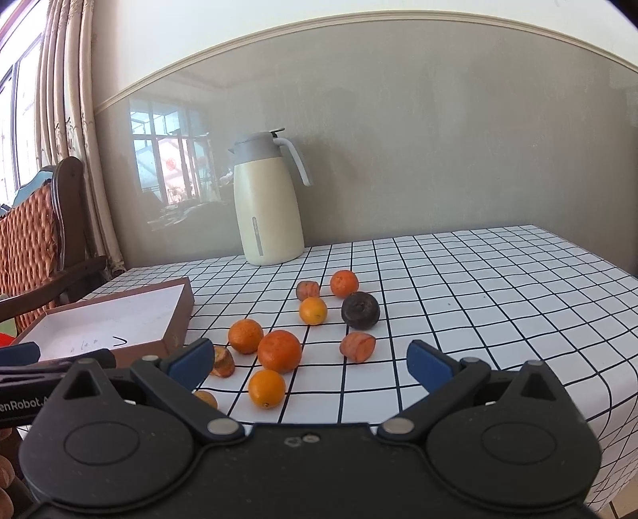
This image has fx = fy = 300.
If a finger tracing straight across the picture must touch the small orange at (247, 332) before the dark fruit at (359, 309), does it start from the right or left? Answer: Left.
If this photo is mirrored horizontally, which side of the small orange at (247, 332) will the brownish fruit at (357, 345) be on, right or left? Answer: Left.
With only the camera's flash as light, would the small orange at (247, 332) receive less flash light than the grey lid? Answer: No.
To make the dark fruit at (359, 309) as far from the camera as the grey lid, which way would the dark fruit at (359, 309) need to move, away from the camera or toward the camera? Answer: Away from the camera.
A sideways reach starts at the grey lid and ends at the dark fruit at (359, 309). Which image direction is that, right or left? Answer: Right.
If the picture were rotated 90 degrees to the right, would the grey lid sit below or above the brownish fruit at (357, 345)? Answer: Above.
